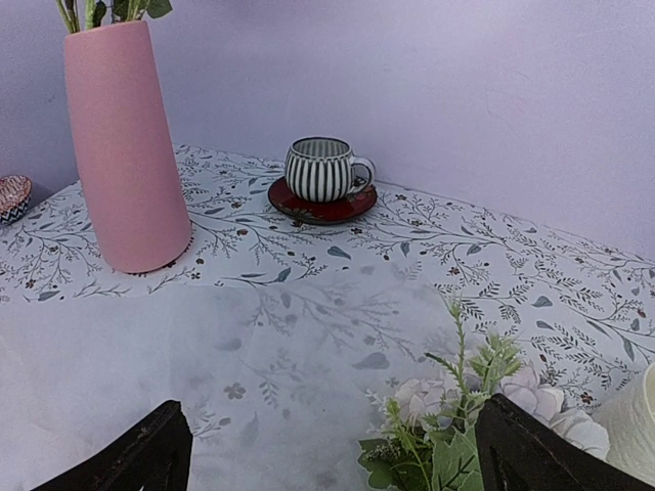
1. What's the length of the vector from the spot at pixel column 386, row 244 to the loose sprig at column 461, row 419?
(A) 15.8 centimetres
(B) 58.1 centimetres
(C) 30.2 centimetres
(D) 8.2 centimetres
C
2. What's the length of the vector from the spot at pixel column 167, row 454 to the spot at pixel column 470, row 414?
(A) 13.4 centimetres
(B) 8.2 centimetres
A
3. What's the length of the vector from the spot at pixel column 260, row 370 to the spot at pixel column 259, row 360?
1.0 centimetres.
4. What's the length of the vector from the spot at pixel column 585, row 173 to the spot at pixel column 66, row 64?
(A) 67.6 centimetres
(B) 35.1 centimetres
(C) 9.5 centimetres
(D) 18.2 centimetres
A
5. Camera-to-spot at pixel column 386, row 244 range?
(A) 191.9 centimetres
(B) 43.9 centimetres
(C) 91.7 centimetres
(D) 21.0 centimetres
B
